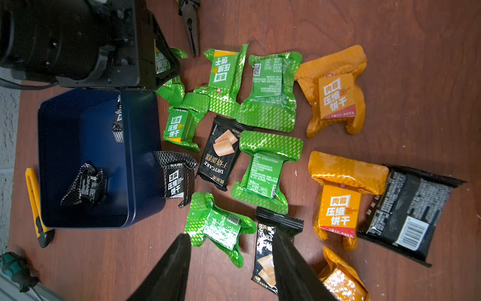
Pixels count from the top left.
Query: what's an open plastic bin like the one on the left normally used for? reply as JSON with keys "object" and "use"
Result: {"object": "plastic bin", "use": "holding and storing small items"}
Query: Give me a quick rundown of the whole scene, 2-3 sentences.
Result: Green, orange and black wrapped food packets are scattered over a reddish-brown wooden surface. A dark blue bin on the left has some black packets in it, with dark gripper or camera hardware above it. A few tools lie around the edges, and dark fingers poke in from the bottom.
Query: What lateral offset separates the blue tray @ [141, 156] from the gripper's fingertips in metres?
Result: left by 0.123 m
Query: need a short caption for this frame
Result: Wrapped snack packets scattered beside a bin
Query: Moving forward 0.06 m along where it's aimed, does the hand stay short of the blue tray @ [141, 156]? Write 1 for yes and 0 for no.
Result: 1
